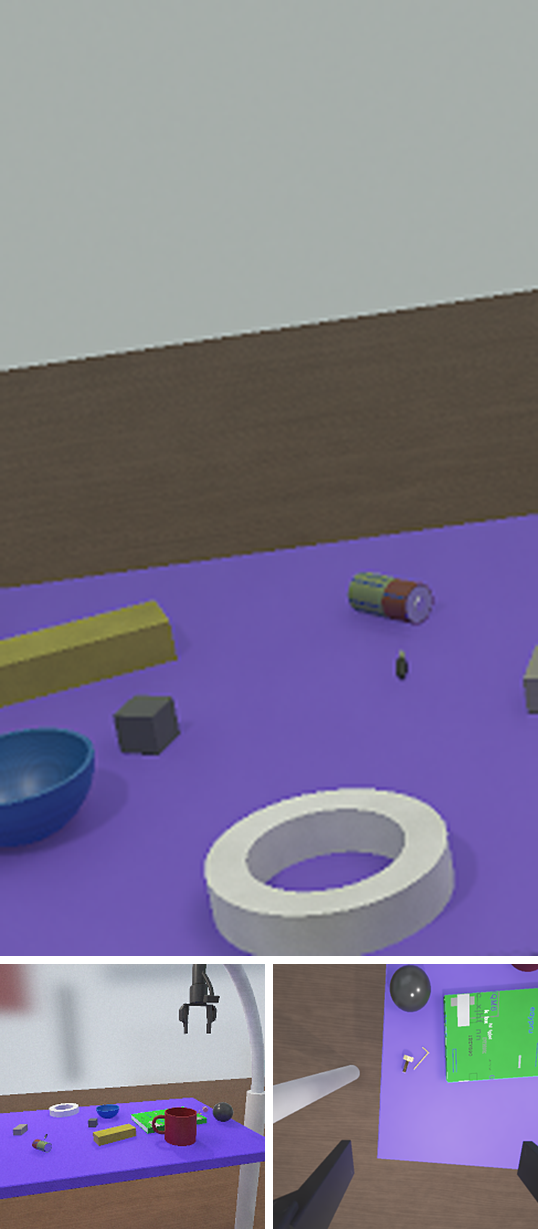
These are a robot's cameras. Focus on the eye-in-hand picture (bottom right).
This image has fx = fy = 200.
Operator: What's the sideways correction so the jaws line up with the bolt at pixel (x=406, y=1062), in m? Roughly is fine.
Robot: 0.03 m left
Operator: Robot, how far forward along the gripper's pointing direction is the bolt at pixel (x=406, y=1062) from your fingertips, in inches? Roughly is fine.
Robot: about 11 in
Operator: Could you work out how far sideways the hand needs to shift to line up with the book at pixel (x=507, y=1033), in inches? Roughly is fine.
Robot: 6 in right
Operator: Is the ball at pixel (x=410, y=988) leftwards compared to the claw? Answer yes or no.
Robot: yes
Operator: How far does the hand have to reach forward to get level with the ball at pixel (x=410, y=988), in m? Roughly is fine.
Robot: about 0.23 m
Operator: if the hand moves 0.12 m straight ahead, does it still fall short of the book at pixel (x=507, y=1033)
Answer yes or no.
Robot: yes
